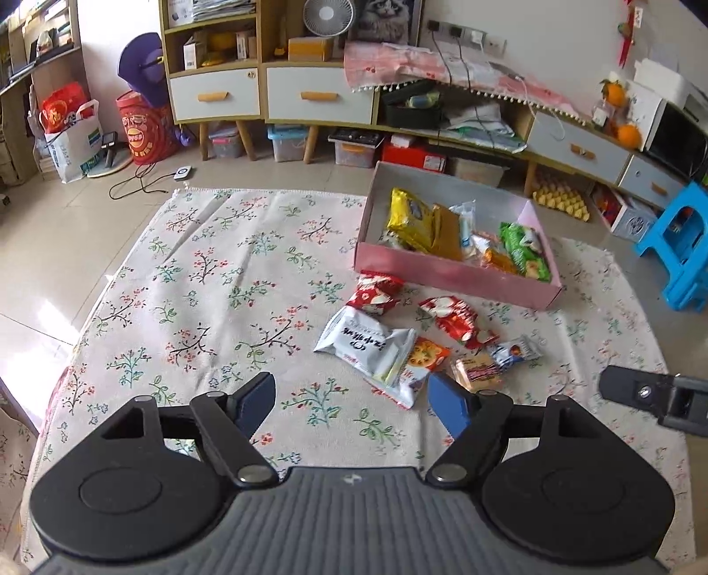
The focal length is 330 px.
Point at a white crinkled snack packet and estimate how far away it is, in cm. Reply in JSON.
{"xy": [352, 336], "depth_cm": 30.0}
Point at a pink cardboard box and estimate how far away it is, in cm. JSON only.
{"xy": [498, 206], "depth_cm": 47.0}
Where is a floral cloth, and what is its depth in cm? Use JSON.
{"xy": [232, 284], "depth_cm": 34.7}
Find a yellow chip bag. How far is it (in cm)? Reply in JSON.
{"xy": [411, 218], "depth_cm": 36.2}
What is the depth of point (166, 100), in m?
0.981
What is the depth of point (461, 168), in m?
1.088
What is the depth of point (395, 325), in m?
0.331
